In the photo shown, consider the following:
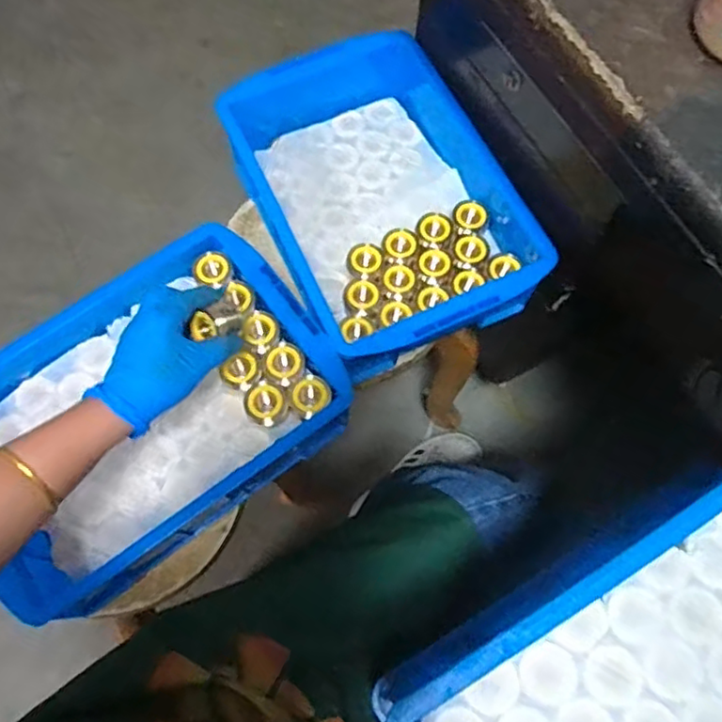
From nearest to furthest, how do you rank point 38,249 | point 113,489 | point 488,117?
point 113,489 → point 488,117 → point 38,249

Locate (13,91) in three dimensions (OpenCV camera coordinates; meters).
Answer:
(-0.795, -0.615, 1.384)

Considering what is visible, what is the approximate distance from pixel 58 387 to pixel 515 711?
0.494 meters

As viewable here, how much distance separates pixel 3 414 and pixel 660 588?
0.593 m

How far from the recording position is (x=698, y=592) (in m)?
0.459

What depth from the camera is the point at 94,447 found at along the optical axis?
0.431 m

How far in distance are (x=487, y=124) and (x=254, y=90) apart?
256 millimetres

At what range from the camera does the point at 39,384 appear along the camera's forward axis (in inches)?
23.77

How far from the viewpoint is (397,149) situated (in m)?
0.742

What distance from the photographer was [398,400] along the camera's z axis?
108.3 cm

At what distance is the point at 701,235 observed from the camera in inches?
15.52

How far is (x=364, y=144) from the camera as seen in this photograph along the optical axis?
0.746 m

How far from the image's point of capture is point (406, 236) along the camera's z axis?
0.674 meters

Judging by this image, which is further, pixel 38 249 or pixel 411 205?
pixel 38 249

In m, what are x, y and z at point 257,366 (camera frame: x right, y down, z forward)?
(-0.100, 0.005, 0.588)

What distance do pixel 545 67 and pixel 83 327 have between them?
0.471 meters

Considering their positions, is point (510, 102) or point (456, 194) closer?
point (510, 102)

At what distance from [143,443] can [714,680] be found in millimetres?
493

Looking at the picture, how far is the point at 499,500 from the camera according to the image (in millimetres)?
575

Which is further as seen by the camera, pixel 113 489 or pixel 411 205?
pixel 411 205

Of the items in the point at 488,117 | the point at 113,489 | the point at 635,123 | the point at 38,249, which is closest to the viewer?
the point at 635,123

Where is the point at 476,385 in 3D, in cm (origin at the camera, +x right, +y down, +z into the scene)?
(19.6, 4.3, 108.1)

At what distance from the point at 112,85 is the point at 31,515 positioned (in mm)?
1185
